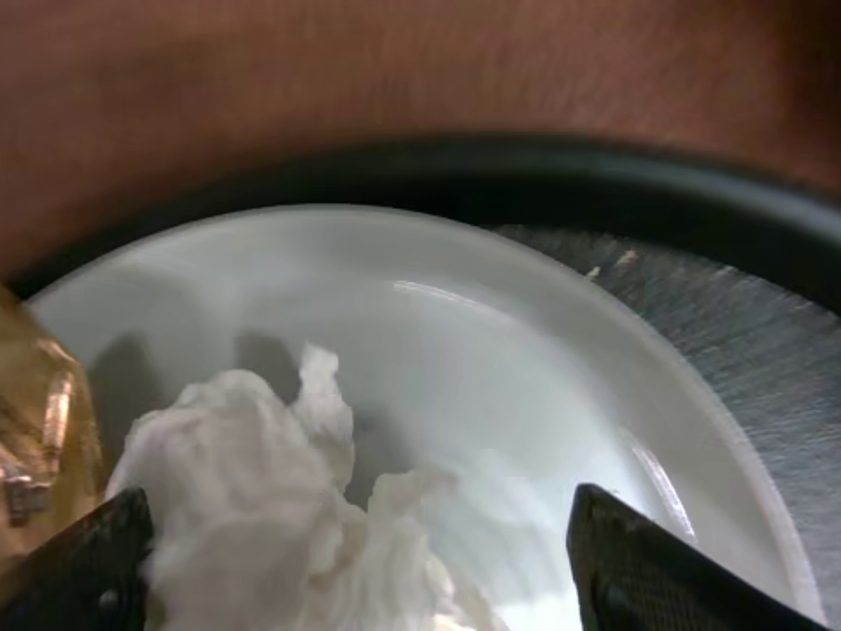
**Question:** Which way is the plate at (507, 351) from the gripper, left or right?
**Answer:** Right

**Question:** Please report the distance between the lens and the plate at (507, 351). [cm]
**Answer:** 13.6 centimeters

